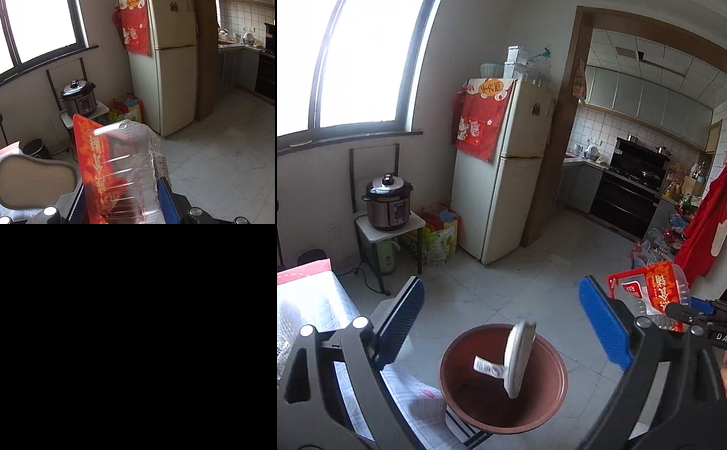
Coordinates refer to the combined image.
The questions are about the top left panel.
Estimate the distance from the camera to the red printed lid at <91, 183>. 10 centimeters
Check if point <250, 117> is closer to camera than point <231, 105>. yes
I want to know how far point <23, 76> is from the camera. 118 centimeters
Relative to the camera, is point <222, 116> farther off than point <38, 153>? yes
